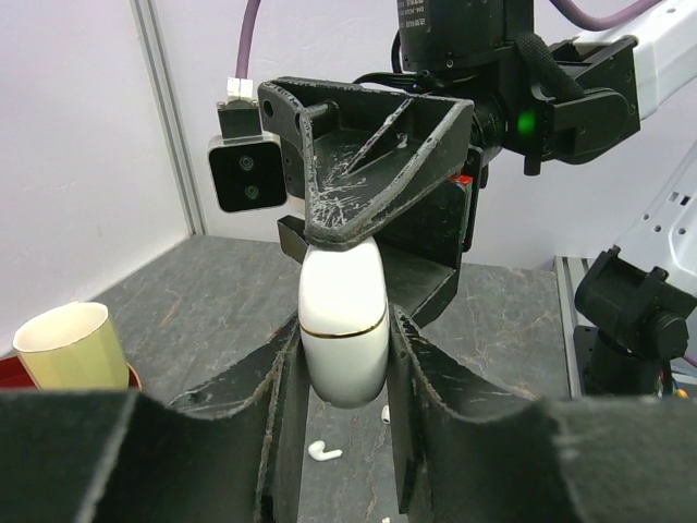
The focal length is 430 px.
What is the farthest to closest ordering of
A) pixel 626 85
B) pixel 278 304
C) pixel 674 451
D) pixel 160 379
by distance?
pixel 278 304 → pixel 160 379 → pixel 626 85 → pixel 674 451

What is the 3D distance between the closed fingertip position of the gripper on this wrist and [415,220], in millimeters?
62

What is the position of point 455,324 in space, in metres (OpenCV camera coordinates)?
(0.136, 0.082, 0.575)

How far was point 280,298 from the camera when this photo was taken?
65.7 cm

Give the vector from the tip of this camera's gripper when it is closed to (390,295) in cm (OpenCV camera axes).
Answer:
(1.6, -0.6, 2.2)

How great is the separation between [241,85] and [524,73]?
0.161m

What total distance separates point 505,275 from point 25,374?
678 millimetres

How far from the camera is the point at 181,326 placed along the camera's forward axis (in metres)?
0.606

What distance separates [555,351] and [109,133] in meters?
0.771

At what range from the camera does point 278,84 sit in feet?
0.634

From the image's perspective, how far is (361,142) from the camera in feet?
0.546

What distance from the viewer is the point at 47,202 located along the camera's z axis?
25.21 inches

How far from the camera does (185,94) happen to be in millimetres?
807

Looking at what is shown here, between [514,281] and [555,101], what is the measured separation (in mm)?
462

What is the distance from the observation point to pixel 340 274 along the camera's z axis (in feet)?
0.358

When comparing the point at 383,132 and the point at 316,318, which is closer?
the point at 316,318

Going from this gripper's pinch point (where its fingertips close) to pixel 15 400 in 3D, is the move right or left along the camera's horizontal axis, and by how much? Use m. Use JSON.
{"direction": "left", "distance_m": 0.026}

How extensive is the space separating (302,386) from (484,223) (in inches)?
26.46

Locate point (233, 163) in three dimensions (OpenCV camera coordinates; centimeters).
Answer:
(-6.8, -5.6, 24.0)

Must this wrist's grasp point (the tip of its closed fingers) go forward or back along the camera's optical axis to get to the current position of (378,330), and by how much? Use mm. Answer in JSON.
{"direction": "back", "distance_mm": 39}

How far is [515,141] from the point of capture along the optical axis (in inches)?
10.13

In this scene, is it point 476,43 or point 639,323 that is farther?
point 639,323

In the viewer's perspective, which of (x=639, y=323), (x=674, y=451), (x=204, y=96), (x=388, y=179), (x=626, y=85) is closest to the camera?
(x=674, y=451)

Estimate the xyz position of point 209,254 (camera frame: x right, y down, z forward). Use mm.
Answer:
(-276, -17, 809)

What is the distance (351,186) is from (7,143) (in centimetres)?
67.3

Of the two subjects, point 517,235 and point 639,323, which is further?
point 517,235

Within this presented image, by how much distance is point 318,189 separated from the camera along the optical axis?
13.2cm
